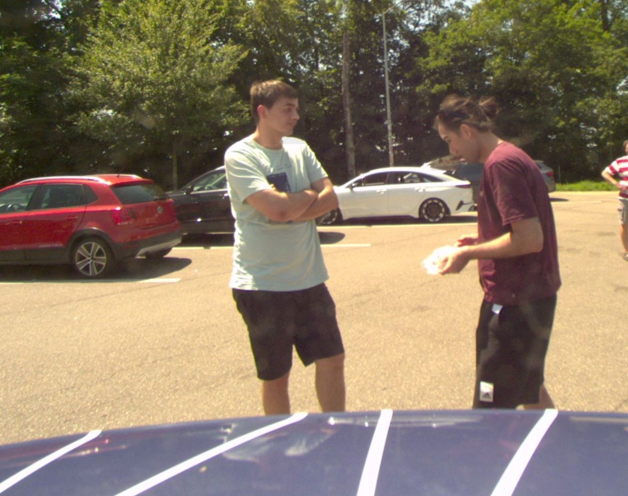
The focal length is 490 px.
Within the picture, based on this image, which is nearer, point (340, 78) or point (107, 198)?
point (107, 198)

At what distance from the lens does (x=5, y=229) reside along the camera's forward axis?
25.5 feet

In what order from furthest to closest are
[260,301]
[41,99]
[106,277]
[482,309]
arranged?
[41,99]
[106,277]
[260,301]
[482,309]

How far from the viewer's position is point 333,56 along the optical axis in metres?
28.1

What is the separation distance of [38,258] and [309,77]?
23.0 m

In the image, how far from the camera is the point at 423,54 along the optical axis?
90.4 ft

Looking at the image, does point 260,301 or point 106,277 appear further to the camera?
point 106,277

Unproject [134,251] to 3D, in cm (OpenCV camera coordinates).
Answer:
(-246, -1, 755)

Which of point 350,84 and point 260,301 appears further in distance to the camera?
point 350,84

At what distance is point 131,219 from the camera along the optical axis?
7.57 meters

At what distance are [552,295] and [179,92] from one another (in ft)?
51.0

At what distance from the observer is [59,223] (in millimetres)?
7568

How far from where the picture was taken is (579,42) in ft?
83.5

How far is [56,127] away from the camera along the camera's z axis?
24.3m

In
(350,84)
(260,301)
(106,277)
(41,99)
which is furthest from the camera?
(350,84)

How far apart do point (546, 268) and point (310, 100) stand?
23834 mm

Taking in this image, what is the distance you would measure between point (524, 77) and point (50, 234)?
25.2 meters

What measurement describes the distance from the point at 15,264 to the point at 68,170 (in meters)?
16.0

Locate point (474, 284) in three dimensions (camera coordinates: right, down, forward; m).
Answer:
(0.69, 0.15, 2.01)

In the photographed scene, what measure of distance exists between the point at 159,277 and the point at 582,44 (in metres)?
30.6

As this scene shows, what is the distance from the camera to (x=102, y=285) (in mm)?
7528

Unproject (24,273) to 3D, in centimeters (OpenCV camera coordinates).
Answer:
(-395, 27, 774)

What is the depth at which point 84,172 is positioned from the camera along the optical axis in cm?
2169
